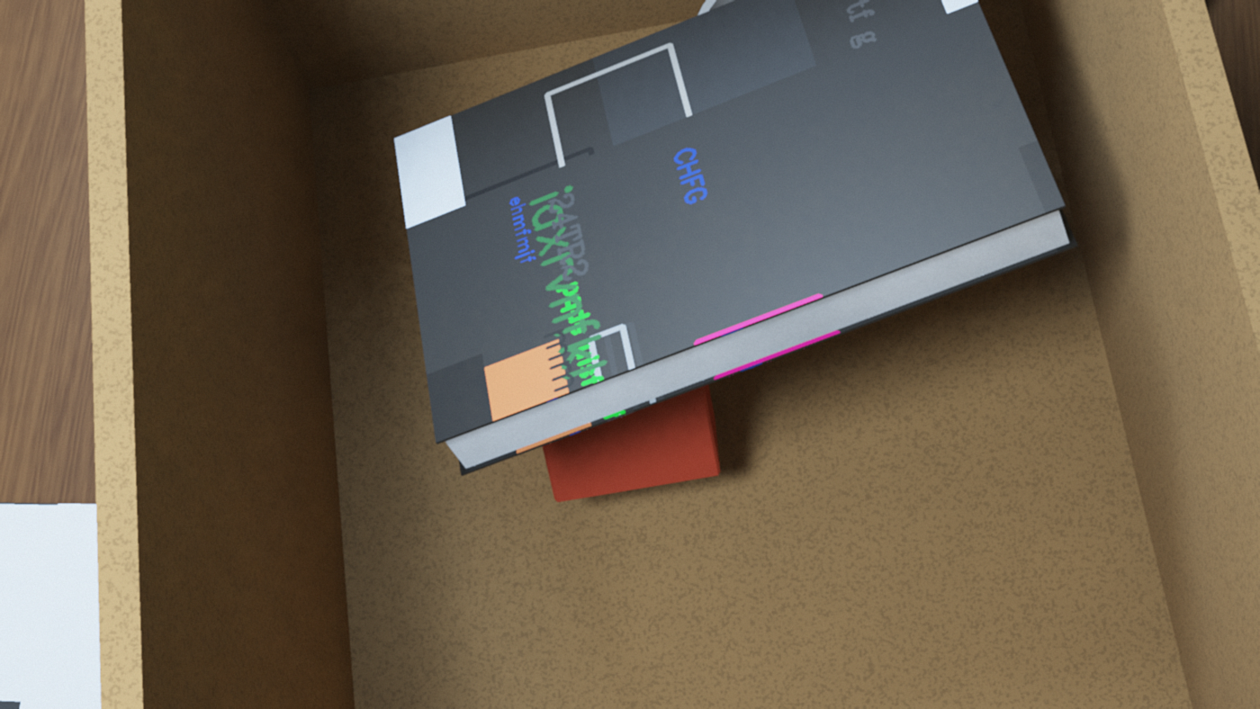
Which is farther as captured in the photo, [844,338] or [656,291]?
[844,338]

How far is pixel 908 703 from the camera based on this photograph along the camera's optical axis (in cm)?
69.8

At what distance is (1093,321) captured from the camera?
743 mm

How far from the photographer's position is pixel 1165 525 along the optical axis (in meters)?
0.674

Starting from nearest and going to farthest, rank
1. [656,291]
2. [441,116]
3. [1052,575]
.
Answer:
[656,291], [1052,575], [441,116]

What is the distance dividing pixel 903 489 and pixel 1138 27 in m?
0.208

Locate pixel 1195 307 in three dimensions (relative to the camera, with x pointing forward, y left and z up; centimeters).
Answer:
(56.7, -15.4, 1.3)

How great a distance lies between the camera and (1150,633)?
2.283ft

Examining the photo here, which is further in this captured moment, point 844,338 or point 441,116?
point 441,116

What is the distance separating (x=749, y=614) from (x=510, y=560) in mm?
87

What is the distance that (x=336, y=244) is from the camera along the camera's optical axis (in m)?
0.797

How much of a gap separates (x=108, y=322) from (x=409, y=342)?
0.236m

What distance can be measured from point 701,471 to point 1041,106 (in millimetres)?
198

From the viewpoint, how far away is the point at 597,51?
81.5cm

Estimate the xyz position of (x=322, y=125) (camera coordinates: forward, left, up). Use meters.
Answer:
(0.819, 0.121, 0.090)

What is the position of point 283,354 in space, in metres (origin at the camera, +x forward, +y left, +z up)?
(0.708, 0.118, 0.000)

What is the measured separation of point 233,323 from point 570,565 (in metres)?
0.156

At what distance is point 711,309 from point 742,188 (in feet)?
0.151

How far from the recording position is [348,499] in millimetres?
754

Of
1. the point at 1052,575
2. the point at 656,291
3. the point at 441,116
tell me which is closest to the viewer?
the point at 656,291

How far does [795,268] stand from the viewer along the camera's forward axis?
0.621m

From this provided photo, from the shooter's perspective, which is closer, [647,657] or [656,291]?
[656,291]

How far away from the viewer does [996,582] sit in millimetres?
710
